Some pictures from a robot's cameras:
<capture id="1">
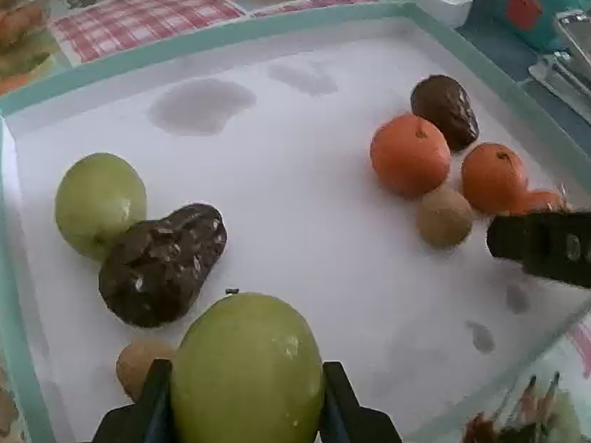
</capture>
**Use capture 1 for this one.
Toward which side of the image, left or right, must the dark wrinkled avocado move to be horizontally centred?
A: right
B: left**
A

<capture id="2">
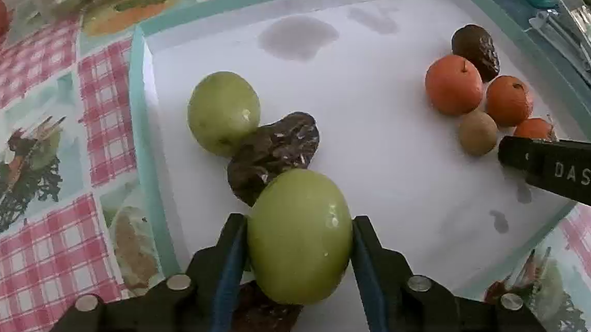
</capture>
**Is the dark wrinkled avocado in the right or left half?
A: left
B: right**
B

